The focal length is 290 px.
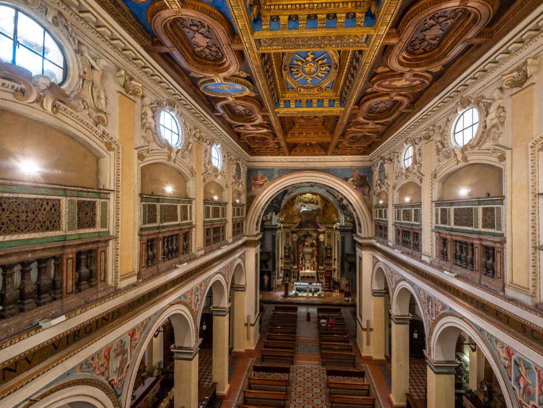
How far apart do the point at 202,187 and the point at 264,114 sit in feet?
9.76

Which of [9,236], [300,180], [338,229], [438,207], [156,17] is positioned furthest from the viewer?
[338,229]

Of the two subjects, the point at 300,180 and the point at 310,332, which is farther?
the point at 310,332

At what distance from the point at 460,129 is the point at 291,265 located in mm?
24869

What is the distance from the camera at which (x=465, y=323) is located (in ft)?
19.4

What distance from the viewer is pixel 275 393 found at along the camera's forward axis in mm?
10752

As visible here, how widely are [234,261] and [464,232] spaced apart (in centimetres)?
929

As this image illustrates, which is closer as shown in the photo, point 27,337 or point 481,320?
point 27,337

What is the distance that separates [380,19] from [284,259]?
26.9 meters

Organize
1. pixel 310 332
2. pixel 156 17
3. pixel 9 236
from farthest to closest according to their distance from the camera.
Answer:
pixel 310 332, pixel 156 17, pixel 9 236

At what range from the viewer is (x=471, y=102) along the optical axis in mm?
5677

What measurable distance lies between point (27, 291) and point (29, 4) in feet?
10.5

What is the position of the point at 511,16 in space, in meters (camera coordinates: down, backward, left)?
(-2.70, -4.07, -3.47)

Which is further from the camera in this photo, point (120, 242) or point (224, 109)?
point (224, 109)

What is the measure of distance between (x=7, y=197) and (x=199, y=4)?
11.7 feet

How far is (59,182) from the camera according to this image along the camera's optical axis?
13.0 ft

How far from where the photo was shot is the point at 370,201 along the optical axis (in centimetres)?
1471

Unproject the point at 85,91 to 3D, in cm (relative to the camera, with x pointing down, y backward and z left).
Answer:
(-158, -420, 260)

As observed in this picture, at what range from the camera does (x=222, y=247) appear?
1071 cm

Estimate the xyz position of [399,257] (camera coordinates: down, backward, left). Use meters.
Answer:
(1.84, -9.82, -4.40)

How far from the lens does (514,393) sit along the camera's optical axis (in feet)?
14.8

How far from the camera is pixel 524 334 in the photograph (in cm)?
421

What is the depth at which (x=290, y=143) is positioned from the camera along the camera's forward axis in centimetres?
1298
